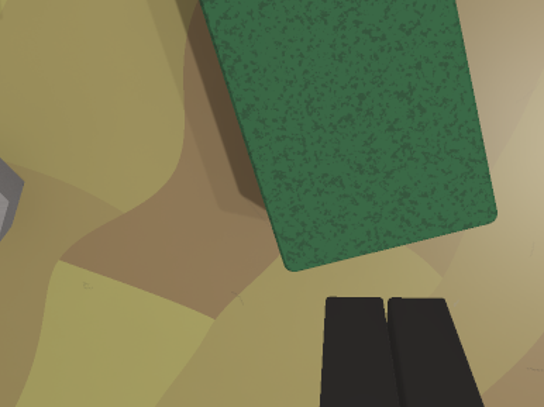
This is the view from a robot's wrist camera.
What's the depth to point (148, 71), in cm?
26.7 centimetres

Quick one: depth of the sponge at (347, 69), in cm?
22.9 centimetres

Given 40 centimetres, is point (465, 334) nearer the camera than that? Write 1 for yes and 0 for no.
1

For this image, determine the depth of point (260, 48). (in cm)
22.7 centimetres

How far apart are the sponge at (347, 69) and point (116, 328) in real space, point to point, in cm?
14.3 centimetres

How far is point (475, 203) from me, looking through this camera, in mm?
246 millimetres

